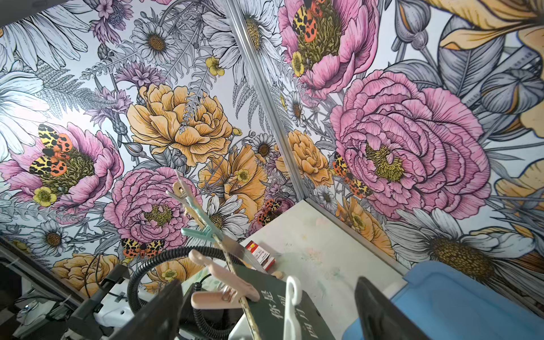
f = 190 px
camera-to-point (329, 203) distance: 806 mm
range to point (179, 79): 667 mm
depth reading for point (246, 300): 169 mm
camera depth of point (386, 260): 578 mm
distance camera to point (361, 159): 508 mm
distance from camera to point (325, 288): 576 mm
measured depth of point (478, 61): 234 mm
